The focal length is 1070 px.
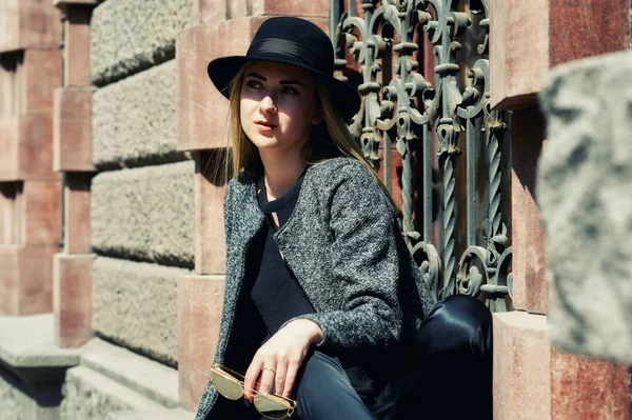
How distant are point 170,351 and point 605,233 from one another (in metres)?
4.73

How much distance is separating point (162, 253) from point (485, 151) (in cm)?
200

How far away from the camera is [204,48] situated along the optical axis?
4.45 m

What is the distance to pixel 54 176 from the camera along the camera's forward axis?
895 cm

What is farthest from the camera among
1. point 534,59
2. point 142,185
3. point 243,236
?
point 142,185

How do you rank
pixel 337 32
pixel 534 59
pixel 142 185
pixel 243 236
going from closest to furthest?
pixel 534 59, pixel 243 236, pixel 337 32, pixel 142 185

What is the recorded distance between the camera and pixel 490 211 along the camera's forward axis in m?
3.16

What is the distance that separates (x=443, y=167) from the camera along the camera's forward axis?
3.45m

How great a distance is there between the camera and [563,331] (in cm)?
81

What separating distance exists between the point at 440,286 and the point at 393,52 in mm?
952

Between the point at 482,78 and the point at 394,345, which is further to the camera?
the point at 482,78

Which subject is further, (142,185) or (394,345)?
(142,185)

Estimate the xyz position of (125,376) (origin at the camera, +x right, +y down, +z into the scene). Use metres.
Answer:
(-1.00, 0.88, 5.65)

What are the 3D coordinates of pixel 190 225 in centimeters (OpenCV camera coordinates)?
(-59, 7, 504)

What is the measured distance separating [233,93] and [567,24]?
1124mm

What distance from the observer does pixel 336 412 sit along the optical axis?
2.32 m

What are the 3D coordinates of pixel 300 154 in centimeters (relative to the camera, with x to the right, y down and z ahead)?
(-4, -16, 302)

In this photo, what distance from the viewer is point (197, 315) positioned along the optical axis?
4668 mm

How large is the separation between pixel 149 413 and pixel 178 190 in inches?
42.2

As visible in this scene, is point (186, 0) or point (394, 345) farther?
point (186, 0)

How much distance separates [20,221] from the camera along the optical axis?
9.16m

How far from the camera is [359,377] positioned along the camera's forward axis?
2.62 metres

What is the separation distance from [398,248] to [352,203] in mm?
192
